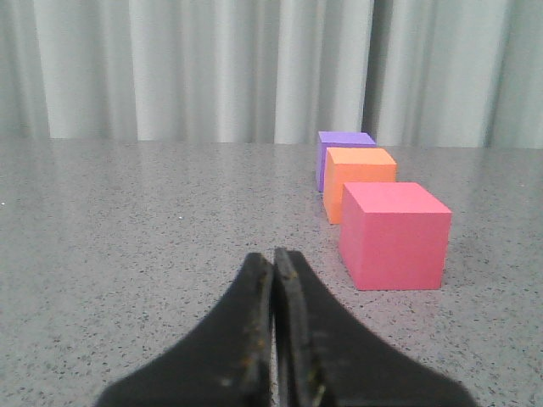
Query: From the camera's point of view, does the red-pink cube at 394,224 need to move closer or farther to get to the purple cube at 328,139?
Result: farther
Query: If the fingers spread to 17 centimeters, is the red-pink cube at 394,224 too wide for them?
Result: no
Query: In the wrist camera image, which vertical direction is the purple cube at 328,139 from the red-pink cube at 394,224? Reply with down or up.
Result: up
Query: Tell me the move, in the camera's own directions (left/right, up/down, forward/back), that brings the purple cube at 328,139 to where the orange cube at 348,164 is.
Result: 0.4 centimeters right, 3.5 centimeters down and 10.0 centimeters back
